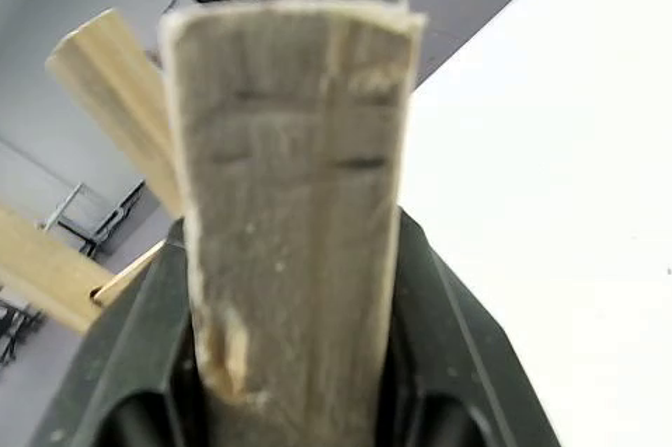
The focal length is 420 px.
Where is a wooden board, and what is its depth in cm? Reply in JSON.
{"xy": [289, 88], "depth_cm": 5.4}
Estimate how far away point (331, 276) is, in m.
0.06
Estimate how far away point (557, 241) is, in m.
0.22
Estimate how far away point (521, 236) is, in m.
0.24
